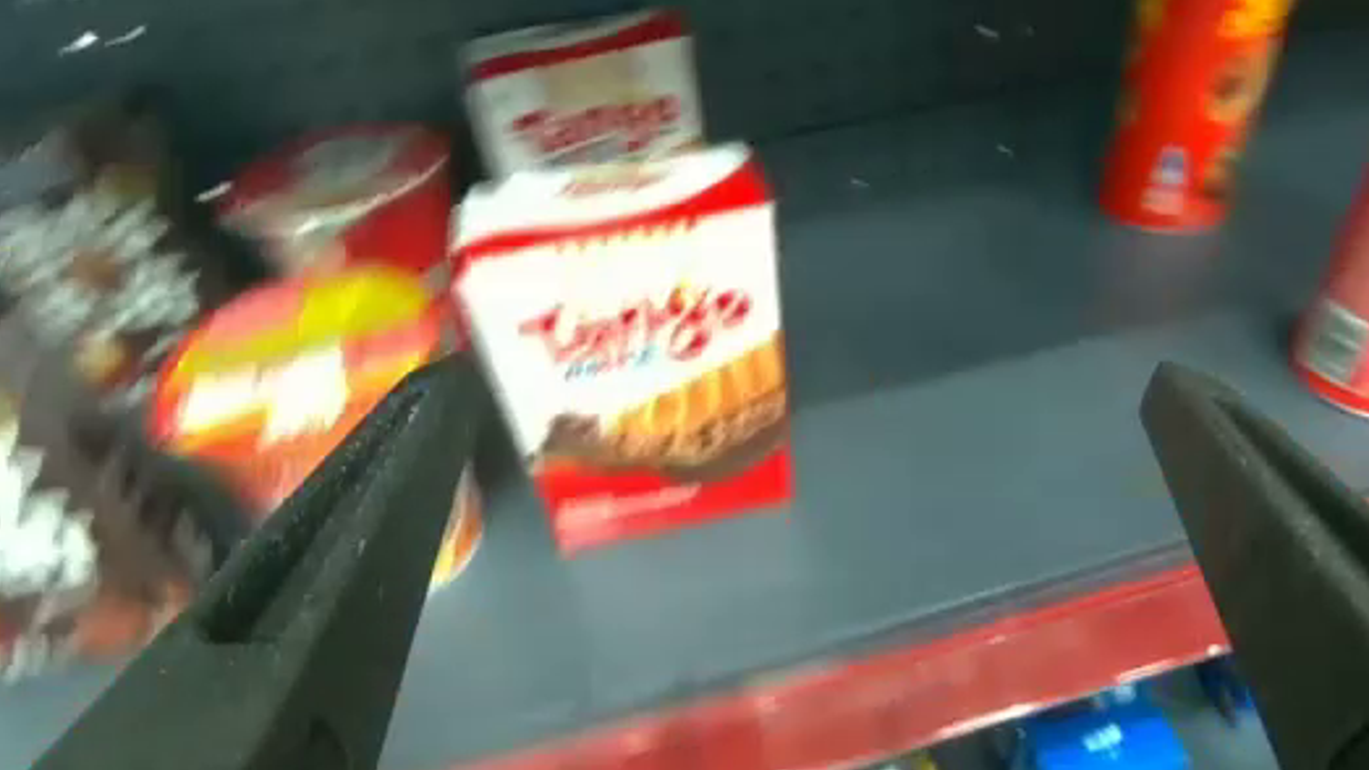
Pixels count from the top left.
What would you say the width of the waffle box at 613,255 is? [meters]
roughly 0.10 meters

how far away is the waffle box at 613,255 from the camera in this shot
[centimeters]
roughly 26 centimeters

